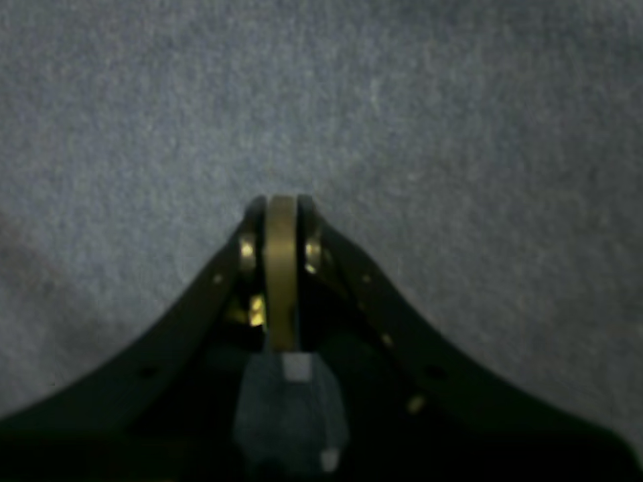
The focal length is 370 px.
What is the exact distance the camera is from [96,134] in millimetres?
146

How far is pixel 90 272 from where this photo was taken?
0.14 meters

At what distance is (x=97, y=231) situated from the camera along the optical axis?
0.466 ft

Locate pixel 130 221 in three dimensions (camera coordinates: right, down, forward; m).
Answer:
(-0.074, -0.007, 0.141)

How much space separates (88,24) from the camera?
0.15 m

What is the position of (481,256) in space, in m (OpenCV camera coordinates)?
(0.053, 0.005, 0.125)

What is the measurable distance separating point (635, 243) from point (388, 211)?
0.08 m

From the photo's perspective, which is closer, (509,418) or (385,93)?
(509,418)

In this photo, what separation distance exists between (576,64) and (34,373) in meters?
0.23

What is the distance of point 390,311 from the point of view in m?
0.07

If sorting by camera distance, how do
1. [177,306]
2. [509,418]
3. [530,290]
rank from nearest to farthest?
[509,418] < [177,306] < [530,290]

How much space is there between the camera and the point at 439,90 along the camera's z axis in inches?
5.15

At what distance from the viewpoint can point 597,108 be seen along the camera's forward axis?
0.407 ft

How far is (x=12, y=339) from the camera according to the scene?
143 millimetres

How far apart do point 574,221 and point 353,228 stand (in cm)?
7.2

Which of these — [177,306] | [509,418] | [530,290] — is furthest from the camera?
[530,290]

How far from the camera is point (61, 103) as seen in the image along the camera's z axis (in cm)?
14.9

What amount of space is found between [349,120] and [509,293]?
0.265 ft

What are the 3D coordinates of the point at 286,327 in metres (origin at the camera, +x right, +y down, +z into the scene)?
(-0.009, 0.022, 0.094)

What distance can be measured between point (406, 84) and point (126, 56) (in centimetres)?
11.2

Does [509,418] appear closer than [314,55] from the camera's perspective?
Yes

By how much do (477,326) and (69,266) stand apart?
154 mm

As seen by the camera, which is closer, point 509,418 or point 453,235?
point 509,418
